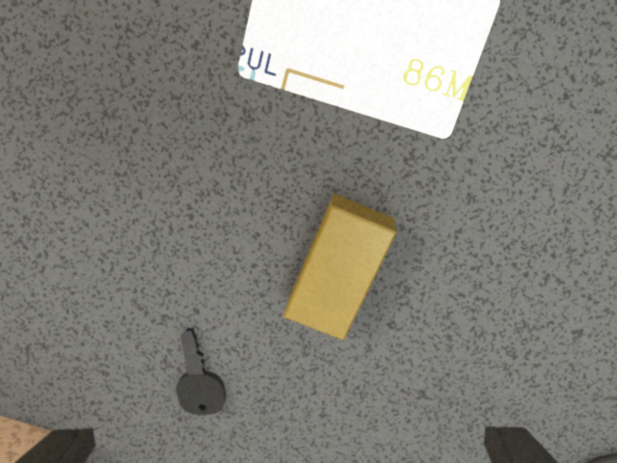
(1) How far from the camera would you say the block at column 340, row 266 is? No need to be exact.
Solution: about 21 centimetres
(2) Let me know whether the surface at column 572, row 443 is farther from the camera than 40 centimetres.
Solution: no
(3) hey which is further back, the key at column 199, row 381 or the card at column 371, row 54
Solution: the key
(4) is the surface at column 496, row 56 further away than 50 centimetres from cam
Solution: no
(5) Quick one: the surface at column 497, row 373 or the surface at column 169, row 38, which is farther out from the camera?
Solution: the surface at column 497, row 373
